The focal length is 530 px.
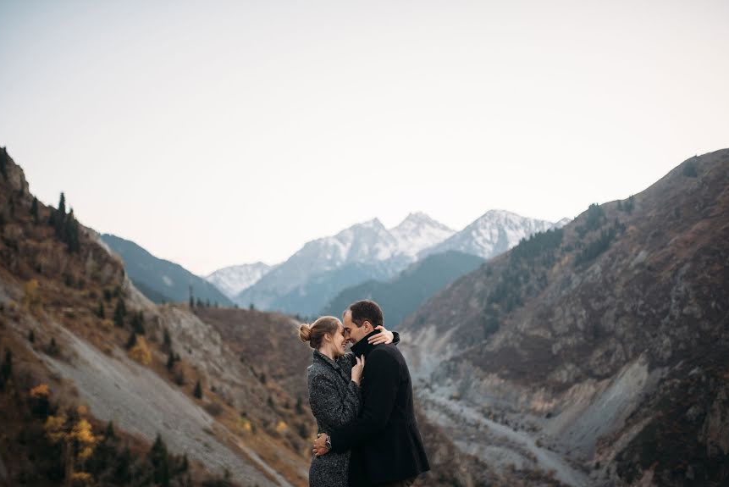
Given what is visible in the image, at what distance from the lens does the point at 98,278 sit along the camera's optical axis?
7548cm

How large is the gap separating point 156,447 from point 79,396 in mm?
8234

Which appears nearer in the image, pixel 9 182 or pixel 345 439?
pixel 345 439

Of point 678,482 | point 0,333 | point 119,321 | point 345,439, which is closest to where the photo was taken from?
point 345,439

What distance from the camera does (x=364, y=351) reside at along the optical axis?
333 inches

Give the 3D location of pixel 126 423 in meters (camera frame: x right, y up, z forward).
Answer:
(-21.31, -16.08, 47.44)

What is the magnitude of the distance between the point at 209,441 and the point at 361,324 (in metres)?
51.7

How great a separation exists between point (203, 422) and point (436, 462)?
35354mm

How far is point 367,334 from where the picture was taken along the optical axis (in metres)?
8.50

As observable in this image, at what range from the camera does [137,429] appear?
47577 mm

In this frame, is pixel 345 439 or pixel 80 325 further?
pixel 80 325

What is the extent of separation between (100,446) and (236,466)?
1399 cm

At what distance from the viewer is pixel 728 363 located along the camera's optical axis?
225 ft

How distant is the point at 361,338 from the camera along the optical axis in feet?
27.9

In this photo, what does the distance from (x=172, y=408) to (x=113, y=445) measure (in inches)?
588

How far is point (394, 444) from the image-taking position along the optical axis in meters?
7.91

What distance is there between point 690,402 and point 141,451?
64.5 metres

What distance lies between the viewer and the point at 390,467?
7.77 m

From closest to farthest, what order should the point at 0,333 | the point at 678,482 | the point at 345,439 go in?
the point at 345,439 < the point at 0,333 < the point at 678,482

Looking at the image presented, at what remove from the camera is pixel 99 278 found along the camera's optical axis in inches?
2977

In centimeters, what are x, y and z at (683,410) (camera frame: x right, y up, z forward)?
(4057, -2122, 6805)

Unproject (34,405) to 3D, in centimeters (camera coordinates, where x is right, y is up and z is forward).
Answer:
(-2538, -1243, 4062)
